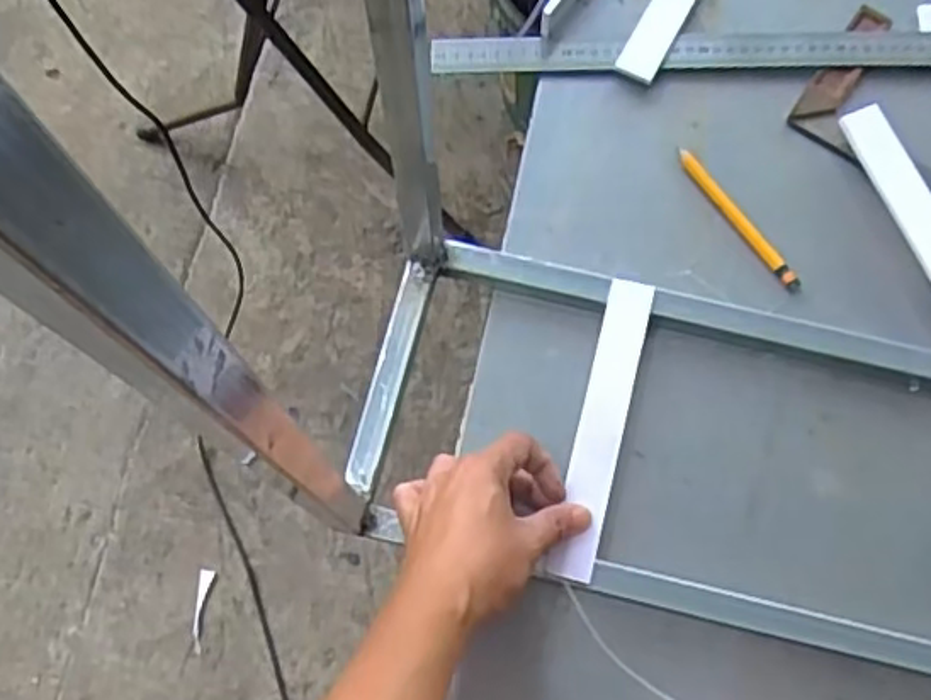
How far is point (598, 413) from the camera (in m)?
0.60
